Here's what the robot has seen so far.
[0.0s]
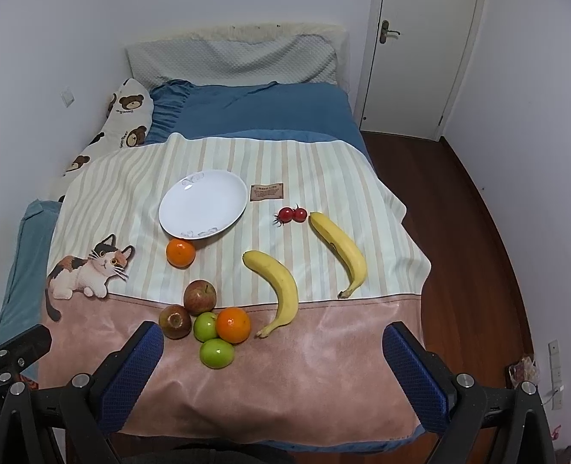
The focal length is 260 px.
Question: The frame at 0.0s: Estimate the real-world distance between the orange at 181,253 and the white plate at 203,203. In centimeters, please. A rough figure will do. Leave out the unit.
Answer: 14

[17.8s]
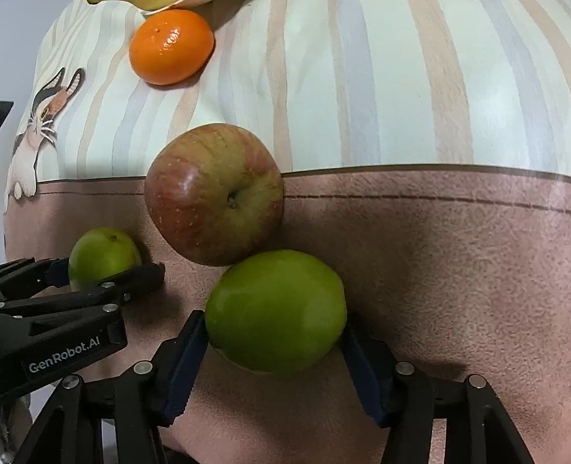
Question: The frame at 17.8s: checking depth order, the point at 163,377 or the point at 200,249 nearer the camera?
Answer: point at 163,377

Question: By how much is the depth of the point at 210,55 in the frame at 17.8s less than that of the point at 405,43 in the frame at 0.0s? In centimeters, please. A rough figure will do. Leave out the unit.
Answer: 122

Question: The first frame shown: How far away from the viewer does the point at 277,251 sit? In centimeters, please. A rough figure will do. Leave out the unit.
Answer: 50

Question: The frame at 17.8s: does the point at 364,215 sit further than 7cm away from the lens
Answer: Yes.

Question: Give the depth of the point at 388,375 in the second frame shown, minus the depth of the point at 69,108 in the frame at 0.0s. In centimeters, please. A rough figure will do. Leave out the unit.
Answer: -85

